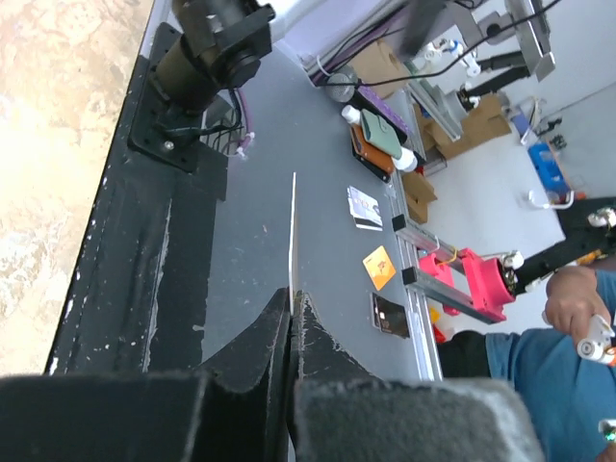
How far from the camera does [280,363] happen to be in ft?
0.256

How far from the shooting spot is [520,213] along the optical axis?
241.9 cm

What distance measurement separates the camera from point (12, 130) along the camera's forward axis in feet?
0.934

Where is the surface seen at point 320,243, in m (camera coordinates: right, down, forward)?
(0.008, 0.014, 0.524)

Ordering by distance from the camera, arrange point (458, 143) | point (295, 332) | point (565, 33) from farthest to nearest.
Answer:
1. point (458, 143)
2. point (565, 33)
3. point (295, 332)

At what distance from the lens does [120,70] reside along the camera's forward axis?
38.6cm

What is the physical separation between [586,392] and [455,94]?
1059 millimetres

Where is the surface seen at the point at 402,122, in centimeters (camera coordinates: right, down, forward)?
(20.4, -25.6, 86.0)

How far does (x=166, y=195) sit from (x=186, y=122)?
9.5 centimetres

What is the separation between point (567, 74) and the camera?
8.102ft

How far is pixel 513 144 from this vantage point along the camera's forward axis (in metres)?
2.587

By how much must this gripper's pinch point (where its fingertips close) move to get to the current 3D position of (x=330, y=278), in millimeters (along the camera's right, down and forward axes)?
(30, 36, 362)

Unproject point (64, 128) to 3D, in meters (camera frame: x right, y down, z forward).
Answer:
(-0.213, -0.090, 0.316)

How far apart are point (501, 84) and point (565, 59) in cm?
151.9

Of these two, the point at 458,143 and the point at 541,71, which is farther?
the point at 458,143

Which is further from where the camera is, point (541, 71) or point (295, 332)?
point (541, 71)

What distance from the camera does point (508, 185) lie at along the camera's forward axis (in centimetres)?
252.0

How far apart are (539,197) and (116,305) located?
2.641m

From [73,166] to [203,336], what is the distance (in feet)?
0.593

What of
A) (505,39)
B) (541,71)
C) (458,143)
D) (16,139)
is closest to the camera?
(16,139)

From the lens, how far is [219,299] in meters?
0.362

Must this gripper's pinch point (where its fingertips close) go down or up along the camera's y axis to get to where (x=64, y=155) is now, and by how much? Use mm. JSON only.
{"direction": "up", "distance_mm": 90}

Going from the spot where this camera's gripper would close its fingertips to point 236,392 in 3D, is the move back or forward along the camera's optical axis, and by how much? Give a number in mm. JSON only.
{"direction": "back", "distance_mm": 108}

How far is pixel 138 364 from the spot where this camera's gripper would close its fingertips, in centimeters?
20.1

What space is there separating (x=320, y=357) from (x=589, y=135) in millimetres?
3158

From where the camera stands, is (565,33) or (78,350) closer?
(78,350)

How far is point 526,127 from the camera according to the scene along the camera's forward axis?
2570 millimetres
